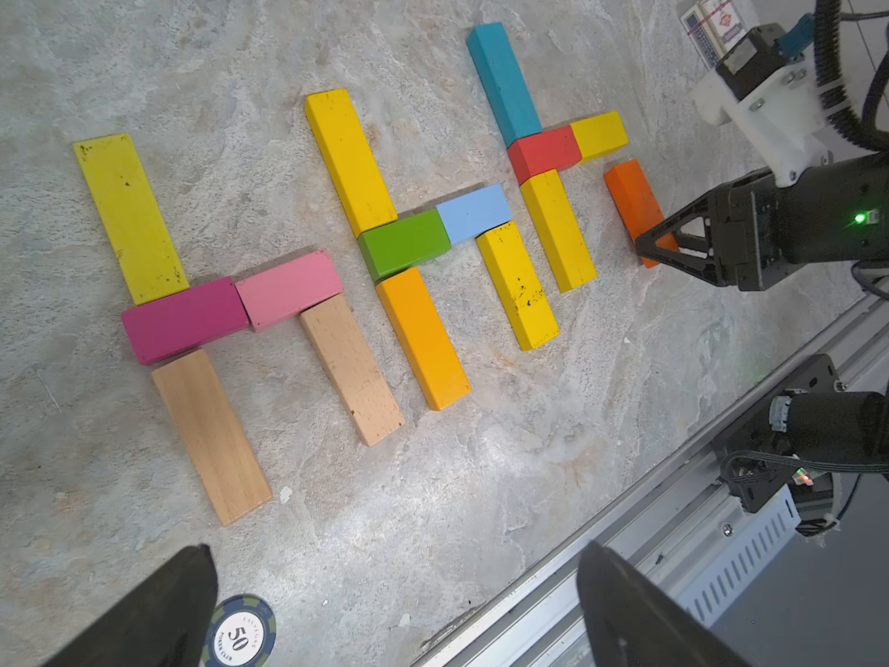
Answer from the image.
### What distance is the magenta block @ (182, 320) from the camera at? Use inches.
Estimated at 8.8 inches.

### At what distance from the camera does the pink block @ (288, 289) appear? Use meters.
Its depth is about 0.247 meters.

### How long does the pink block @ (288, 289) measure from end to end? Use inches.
It's about 2.4 inches long.

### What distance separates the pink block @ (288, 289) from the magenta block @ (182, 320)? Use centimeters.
Approximately 6.1 centimeters.

